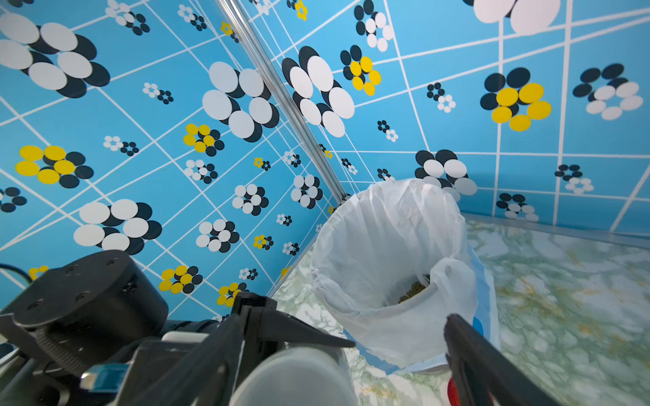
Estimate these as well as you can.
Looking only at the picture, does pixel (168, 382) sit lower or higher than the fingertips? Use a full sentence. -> Pixel (168, 382) is lower in the picture.
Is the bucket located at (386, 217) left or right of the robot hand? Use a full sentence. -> Aligning the TCP with the bucket requires a shift to the right.
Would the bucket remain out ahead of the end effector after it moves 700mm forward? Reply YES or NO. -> NO
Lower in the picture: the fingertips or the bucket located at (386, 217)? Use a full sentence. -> The fingertips are lower in the picture.
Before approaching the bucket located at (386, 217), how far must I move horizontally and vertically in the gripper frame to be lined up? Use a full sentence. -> The sideways and vertical offset from the gripper's axis to the bucket located at (386, 217) is 94mm right and 143mm down.
